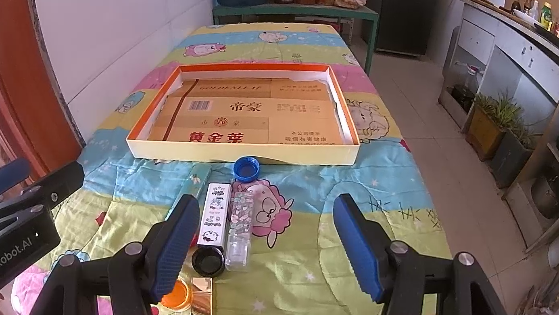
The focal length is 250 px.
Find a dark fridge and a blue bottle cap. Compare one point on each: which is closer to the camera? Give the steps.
Dark fridge: at (408, 1), depth ≈ 168.1 cm
Blue bottle cap: at (247, 167), depth ≈ 29.4 cm
Compare the depths: 29.4 < 168.1
Answer: blue bottle cap
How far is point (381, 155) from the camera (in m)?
0.312
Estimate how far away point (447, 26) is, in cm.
165.6
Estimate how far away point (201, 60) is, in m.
0.566
